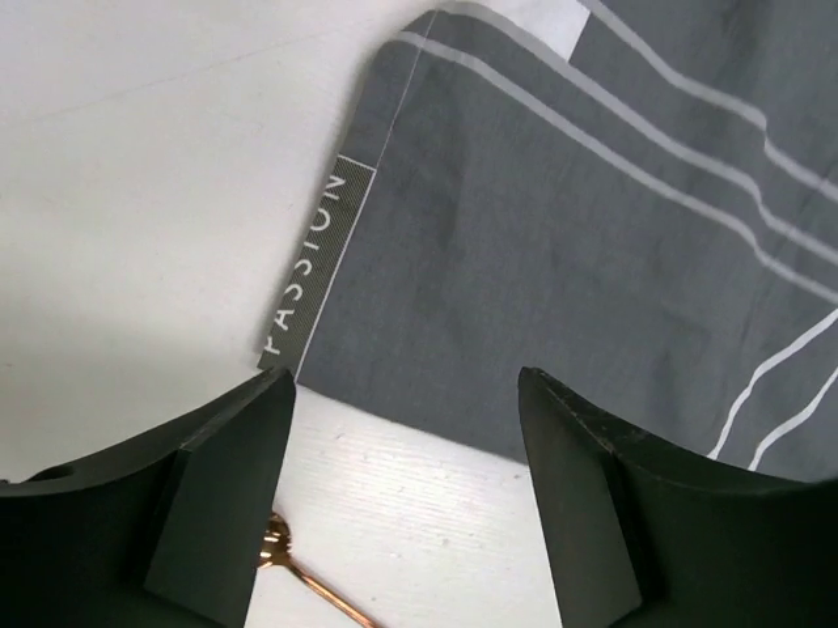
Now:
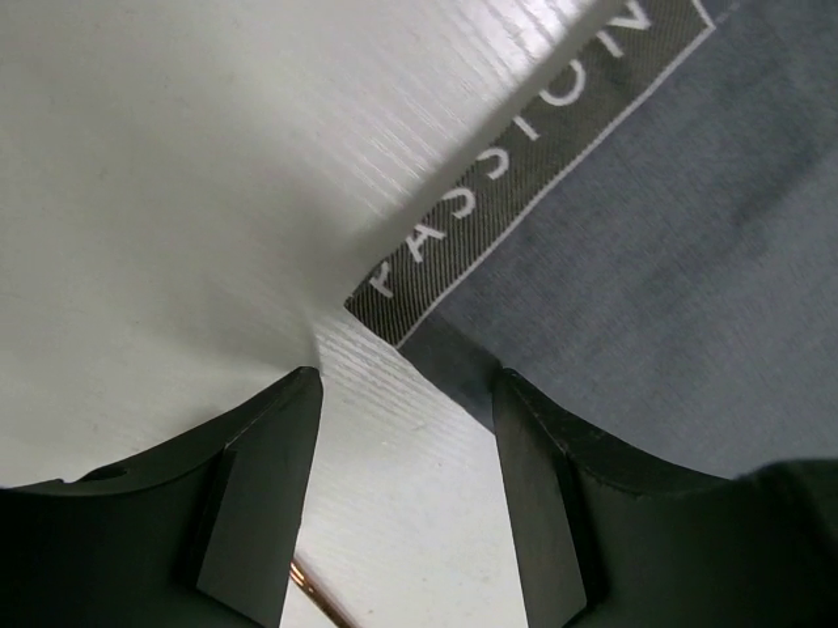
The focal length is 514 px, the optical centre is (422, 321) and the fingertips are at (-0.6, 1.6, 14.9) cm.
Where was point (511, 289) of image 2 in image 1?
[343, 326]
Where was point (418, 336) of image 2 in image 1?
[304, 370]
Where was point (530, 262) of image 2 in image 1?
[346, 308]
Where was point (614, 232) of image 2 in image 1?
[384, 276]
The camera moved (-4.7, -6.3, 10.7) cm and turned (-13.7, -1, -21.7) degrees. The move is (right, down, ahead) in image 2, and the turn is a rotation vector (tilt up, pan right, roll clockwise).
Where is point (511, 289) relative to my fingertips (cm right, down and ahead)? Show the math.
Same point in image 1: (343, 326)
Lens distortion: small
Without the rotation = (343, 326) rotated by (13.7, 1, 21.7) degrees = (377, 175)
Disparity in x = 377 - 511 = -134 px
Pixels from centre = 377 - 422 = -45 px
Depth = (focal length * move right - pixels from centre * move ahead) / disparity = (514 * (-4.7) - (-45) * 10.7) / (-134) = (-2415.8 - (-481.5)) / (-134) = -1934.3 / (-134) = 14.4 cm
Right of the camera = (x - centre x) * depth / focal length = (511 - 422) * 14.4 / 514 = 2.5 cm
Down from the camera = (y - centre y) * depth / focal length = (289 - 321) * 14.4 / 514 = -0.9 cm
From the fingertips = (right, down, depth) - fingertips = (2.5, -0.9, 14.4) - (-0.6, 1.6, 14.9) = (3.1, -2.5, -0.5) cm
Between the fingers? no
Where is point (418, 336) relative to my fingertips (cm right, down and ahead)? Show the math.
Same point in image 1: (304, 370)
Lens distortion: small
Without the rotation = (304, 370) rotated by (13.7, 1, 21.7) degrees = (325, 203)
Disparity in y = 203 - 336 = -133 px
Pixels from centre = 203 - 321 = -118 px
Depth = (focal length * move down - pixels from centre * move ahead) / disparity = (514 * (-6.3) - (-118) * 10.7) / (-133) = (-3238.2 - (-1262.6)) / (-133) = -1975.6 / (-133) = 14.9 cm
Right of the camera = (x - centre x) * depth / focal length = (418 - 422) * 14.9 / 514 = -0.1 cm
Down from the camera = (y - centre y) * depth / focal length = (336 - 321) * 14.9 / 514 = 0.4 cm
From the fingertips = (right, down, depth) - fingertips = (-0.1, 0.4, 14.9) - (-0.6, 1.6, 14.9) = (0.5, -1.2, 0.0) cm
Between the fingers? maybe
